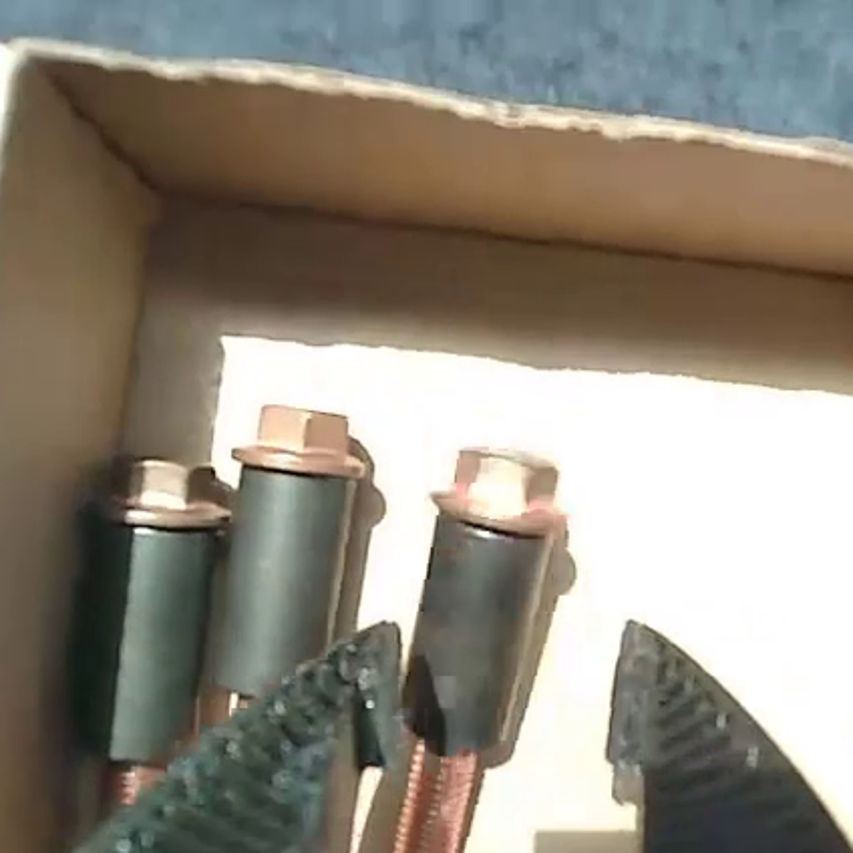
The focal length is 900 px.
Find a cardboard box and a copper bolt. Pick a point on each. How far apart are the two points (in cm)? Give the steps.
Cardboard box: pixel (799, 363), depth ≈ 15.9 cm
Copper bolt: pixel (441, 795), depth ≈ 14.1 cm
Difference in the image plane ≈ 9.3 cm
Depth difference = 15.9 - 14.1 = 1.8 cm
Distance = sqrt(difference in the image plane^2 + depth difference^2) = sqrt(9.3^2 + 1.8^2) = 9.5 cm
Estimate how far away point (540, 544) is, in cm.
13.5
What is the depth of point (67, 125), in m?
0.111
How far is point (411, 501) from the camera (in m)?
0.153
